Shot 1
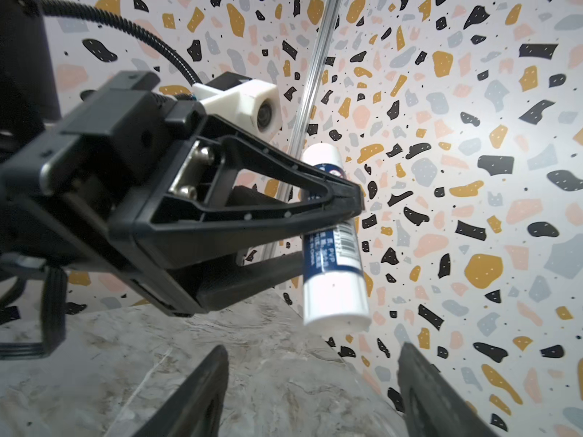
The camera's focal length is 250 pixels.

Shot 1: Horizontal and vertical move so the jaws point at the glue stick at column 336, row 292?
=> right: 0.3 inches / up: 1.1 inches
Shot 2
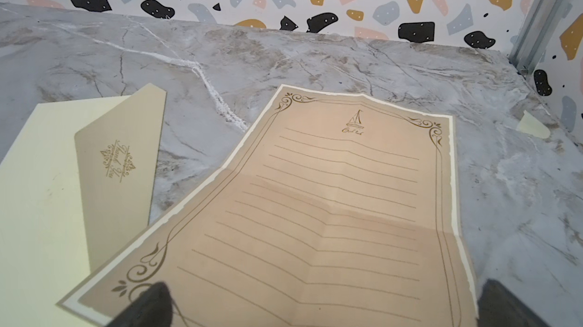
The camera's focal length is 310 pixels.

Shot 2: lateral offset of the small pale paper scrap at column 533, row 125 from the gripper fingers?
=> right: 8.8 inches
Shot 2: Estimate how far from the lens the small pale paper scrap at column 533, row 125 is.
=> 13.1 inches
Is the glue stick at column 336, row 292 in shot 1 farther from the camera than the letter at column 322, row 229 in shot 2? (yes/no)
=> no
